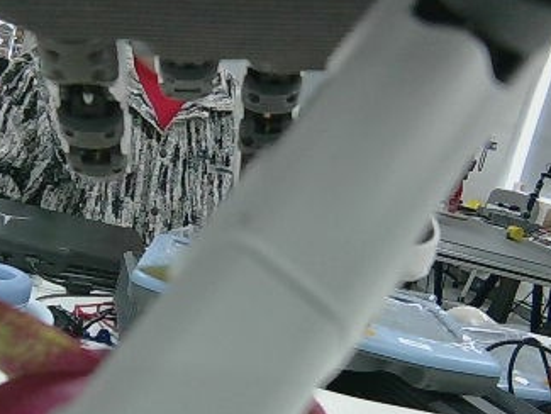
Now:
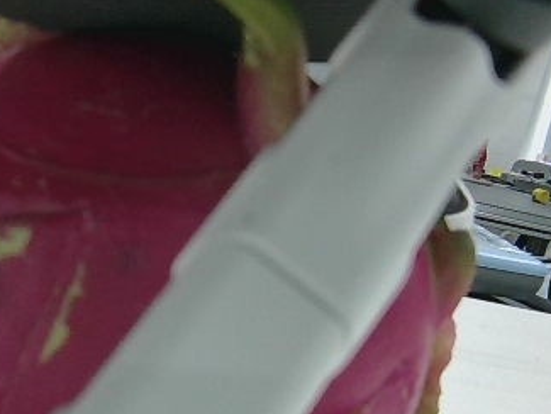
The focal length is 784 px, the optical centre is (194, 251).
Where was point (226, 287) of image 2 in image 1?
moved
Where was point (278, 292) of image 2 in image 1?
moved
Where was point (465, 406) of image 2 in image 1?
out of view
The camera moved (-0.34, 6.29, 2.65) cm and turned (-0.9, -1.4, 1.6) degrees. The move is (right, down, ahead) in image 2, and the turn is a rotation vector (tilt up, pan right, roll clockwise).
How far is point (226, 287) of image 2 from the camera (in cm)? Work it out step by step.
Match in image 1: it moved, so can't triangulate
Depth by eye ≈ 6.8 cm
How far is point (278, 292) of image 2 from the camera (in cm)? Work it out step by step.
Match in image 1: it moved, so can't triangulate
Depth by eye ≈ 6.8 cm
